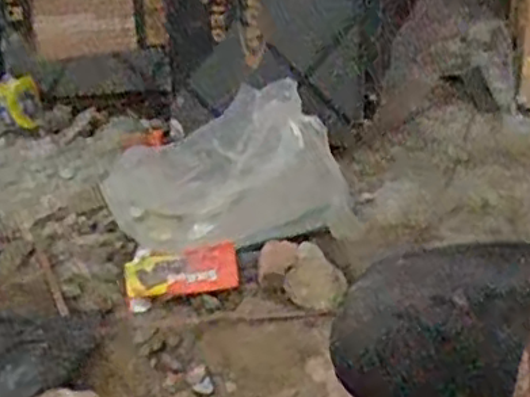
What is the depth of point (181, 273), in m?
0.876
